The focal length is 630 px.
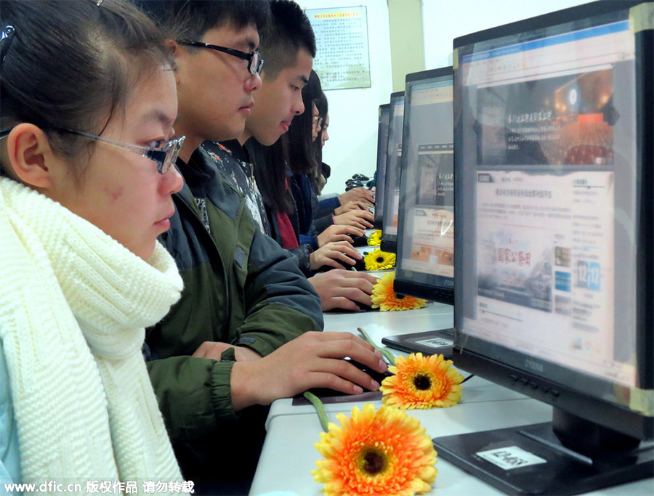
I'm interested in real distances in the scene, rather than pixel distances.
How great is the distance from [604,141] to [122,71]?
0.57m

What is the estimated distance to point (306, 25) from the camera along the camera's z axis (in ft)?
6.63

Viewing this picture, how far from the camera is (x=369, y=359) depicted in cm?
96

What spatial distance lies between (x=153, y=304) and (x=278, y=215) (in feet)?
5.47

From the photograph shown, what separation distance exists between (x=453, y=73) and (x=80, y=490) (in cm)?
65

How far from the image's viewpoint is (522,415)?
804mm

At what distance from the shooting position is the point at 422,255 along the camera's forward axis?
1216 mm

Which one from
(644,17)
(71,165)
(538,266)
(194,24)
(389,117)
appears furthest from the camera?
(389,117)

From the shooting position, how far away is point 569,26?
0.60 meters

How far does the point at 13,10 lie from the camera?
30.3 inches

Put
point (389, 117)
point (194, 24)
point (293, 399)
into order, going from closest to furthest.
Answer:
point (293, 399) → point (194, 24) → point (389, 117)

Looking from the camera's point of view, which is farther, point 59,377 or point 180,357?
point 180,357

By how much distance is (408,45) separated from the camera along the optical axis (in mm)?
4867

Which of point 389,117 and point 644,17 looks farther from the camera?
point 389,117

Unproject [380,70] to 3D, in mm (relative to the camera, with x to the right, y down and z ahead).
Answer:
(424, -1414, 5020)

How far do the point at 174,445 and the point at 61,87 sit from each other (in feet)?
1.98

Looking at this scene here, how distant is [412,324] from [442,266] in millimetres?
220

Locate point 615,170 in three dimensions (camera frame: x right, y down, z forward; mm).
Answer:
(251, -68, 550)

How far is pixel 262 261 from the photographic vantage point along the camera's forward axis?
1395 millimetres

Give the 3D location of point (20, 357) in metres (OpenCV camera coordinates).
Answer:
(-0.33, 0.12, 0.68)

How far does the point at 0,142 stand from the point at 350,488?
1.83ft

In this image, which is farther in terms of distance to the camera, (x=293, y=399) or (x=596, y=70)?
(x=293, y=399)

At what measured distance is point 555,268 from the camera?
0.63m
